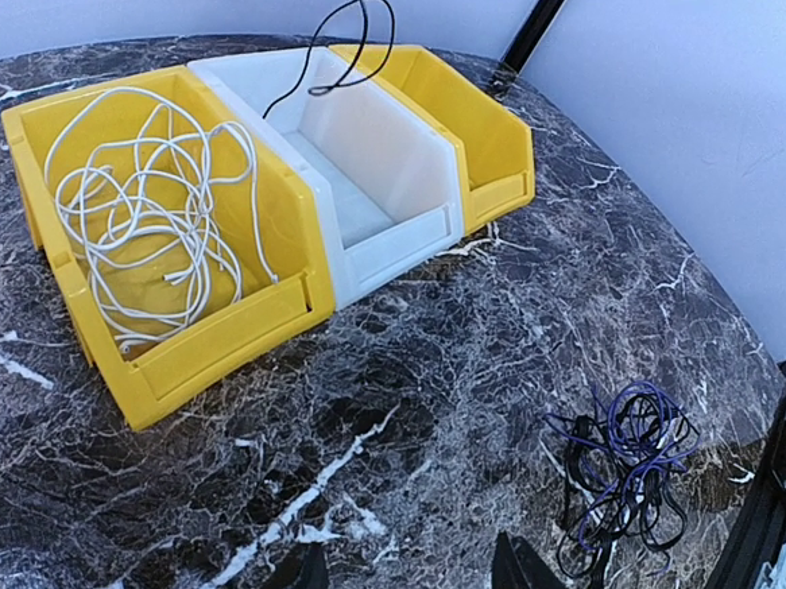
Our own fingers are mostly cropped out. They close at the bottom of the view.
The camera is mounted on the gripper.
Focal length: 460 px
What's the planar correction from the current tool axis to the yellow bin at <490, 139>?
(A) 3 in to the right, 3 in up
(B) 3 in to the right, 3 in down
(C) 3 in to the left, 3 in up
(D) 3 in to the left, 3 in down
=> (A)
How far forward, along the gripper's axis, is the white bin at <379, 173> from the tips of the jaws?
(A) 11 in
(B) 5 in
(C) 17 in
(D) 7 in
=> (A)
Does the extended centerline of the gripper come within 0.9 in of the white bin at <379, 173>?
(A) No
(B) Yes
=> (A)
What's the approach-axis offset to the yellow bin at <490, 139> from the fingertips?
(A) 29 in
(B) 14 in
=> (B)
